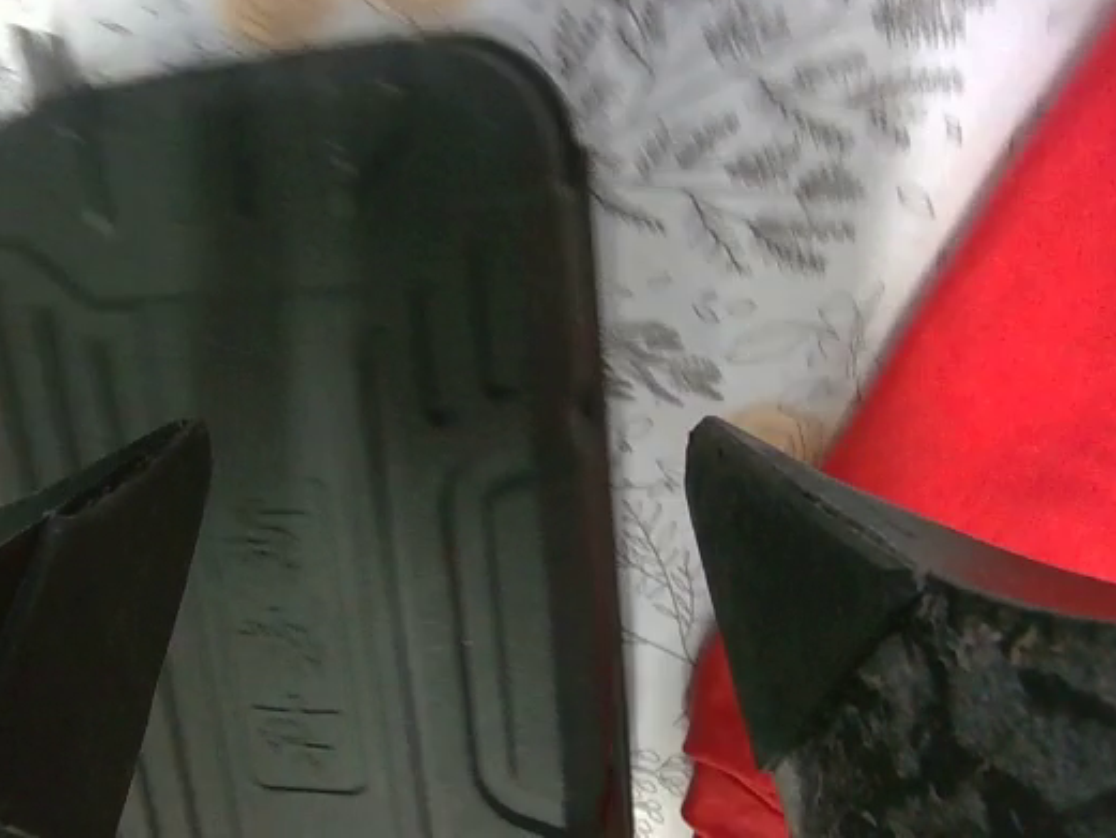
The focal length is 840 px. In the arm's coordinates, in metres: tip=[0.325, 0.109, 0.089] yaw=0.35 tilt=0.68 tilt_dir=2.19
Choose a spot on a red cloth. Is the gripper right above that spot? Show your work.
Red cloth: at (990, 425)
Spot straight below the gripper: (463, 410)
Gap right in the picture ≈ 0.114 m
Gap up in the picture ≈ -0.013 m
Picture right, in the arm's axes = (cos(yaw), sin(yaw)) = (cos(0.35), sin(0.35)) = (0.939, 0.343)
Picture up, in the arm's axes = (-sin(yaw), cos(yaw)) = (-0.343, 0.939)
Move = gap right * picture right + gap up * picture up = 0.114 * (0.939, 0.343) + (-0.013) * (-0.343, 0.939) = (0.112, 0.027) m
Goal = tip + move = (0.325, 0.109) + (0.112, 0.027) = (0.437, 0.136) m
Distance to move = sqrt(0.112^2 + 0.027^2) = 0.115 m
Lined up (within 0.02 m)? 0.115 >= 0.02, so no
